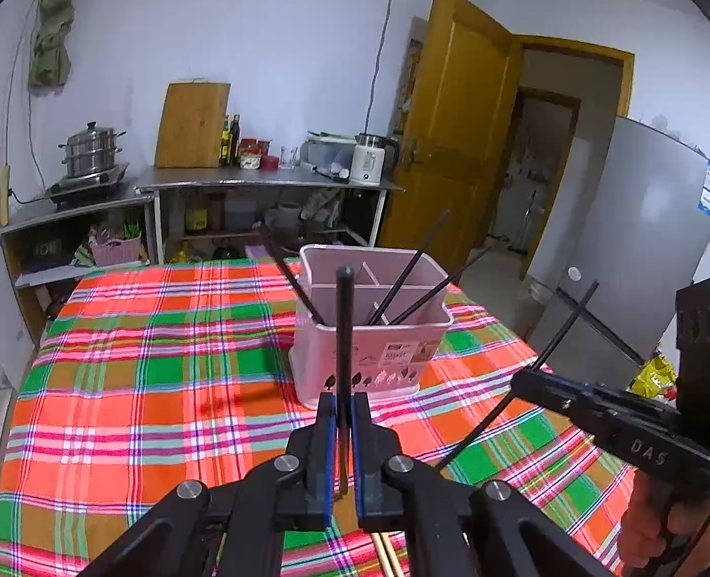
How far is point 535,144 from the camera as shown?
3043 mm

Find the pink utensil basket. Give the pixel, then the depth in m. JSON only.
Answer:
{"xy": [370, 362], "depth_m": 0.302}

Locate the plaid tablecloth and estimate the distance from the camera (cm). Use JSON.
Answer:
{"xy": [145, 372], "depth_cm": 28.6}

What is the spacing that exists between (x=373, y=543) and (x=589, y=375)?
1141 mm

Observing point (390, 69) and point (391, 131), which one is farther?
point (391, 131)

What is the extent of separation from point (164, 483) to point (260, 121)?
1.628 meters

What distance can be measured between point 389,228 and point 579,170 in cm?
207.3

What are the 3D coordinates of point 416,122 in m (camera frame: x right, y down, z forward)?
(0.315, -0.859, 1.434)

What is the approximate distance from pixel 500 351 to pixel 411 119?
4.454 ft

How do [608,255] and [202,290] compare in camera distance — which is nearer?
[202,290]

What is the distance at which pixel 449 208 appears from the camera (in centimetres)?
180.8

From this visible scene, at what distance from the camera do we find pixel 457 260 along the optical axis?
7.131ft

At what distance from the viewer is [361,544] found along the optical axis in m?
0.191

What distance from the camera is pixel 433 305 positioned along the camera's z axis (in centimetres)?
33.7

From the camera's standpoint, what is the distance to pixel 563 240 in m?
2.465

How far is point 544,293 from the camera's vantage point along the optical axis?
8.362 ft

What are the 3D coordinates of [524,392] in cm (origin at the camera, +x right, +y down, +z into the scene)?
(10.2, 6.0, 16.1)

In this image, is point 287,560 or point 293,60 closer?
point 287,560

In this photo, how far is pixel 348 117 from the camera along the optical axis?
1613mm
